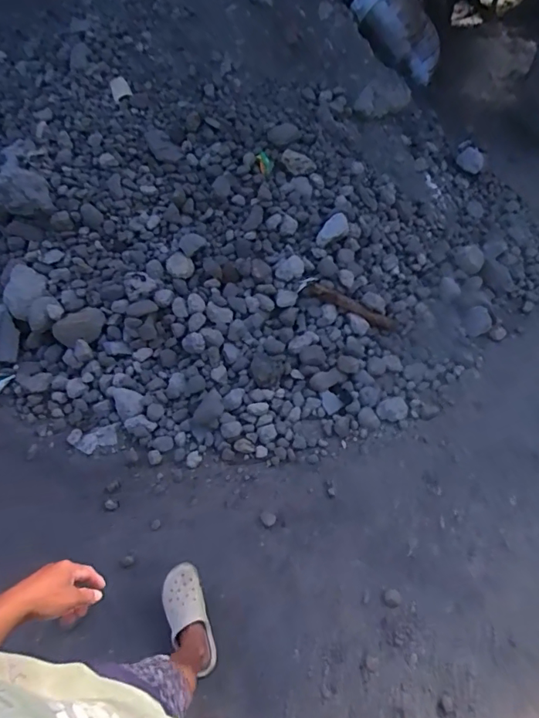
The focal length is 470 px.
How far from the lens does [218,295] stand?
180.8cm

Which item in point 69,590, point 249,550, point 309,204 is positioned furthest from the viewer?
point 309,204

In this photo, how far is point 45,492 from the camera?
1.530m

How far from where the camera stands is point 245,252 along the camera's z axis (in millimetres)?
1894

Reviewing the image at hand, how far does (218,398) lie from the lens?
1672mm

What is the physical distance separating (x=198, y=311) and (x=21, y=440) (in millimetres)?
761

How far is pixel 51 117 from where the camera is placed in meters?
1.953

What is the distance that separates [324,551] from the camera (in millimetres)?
1399

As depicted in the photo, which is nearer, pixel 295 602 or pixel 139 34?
pixel 295 602

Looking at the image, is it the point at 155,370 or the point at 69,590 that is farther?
the point at 155,370

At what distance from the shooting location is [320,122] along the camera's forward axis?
83.42 inches

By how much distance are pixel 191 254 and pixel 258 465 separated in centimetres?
85.6

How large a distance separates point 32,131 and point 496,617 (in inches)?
94.55

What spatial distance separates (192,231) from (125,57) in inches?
33.52

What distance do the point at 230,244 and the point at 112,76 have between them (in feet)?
3.163

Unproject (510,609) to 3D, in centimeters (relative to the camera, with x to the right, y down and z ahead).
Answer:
(65.5, 68.2, 127.7)

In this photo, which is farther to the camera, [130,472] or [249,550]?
[130,472]

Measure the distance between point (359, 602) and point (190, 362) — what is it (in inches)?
38.03

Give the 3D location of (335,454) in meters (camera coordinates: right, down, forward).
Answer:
(0.228, 0.329, 1.619)

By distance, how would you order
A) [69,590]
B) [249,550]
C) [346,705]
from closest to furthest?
1. [69,590]
2. [346,705]
3. [249,550]

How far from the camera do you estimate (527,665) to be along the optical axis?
121.0 centimetres

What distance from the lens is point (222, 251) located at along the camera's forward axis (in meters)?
1.870

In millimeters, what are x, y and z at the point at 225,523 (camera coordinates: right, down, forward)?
(-136, 510, 1458)
